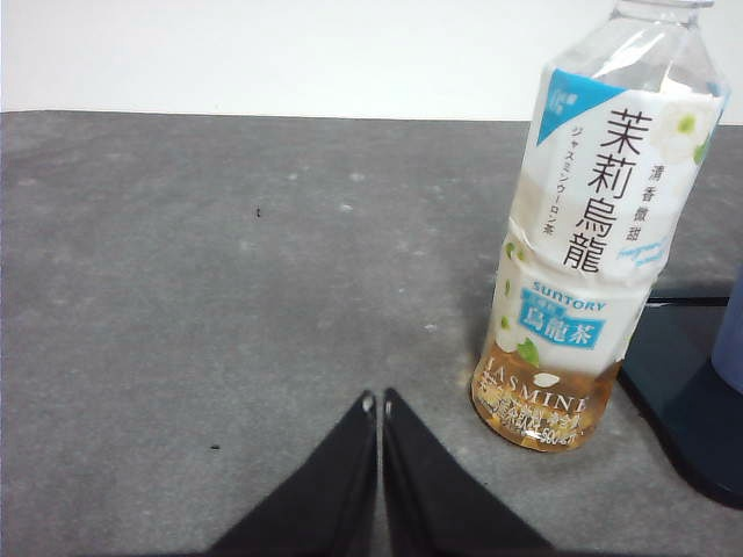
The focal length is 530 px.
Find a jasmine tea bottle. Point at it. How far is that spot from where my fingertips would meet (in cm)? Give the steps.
Where the fingertips would meet: at (384, 406), depth ≈ 12.3 cm
Jasmine tea bottle: at (586, 232), depth ≈ 19.5 cm
Ahead = object depth - fingertip depth = 19.5 - 12.3 = 7.2 cm
Right of the fingertips ≈ 7.5 cm
Down from the fingertips ≈ -4.7 cm
Distance = sqrt(ahead^2 + right^2 + down^2) = sqrt(7.2^2 + 7.5^2 + (-4.7)^2) = 11.4 cm
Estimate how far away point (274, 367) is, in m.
0.296
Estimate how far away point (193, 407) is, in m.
0.269
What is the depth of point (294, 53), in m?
0.643
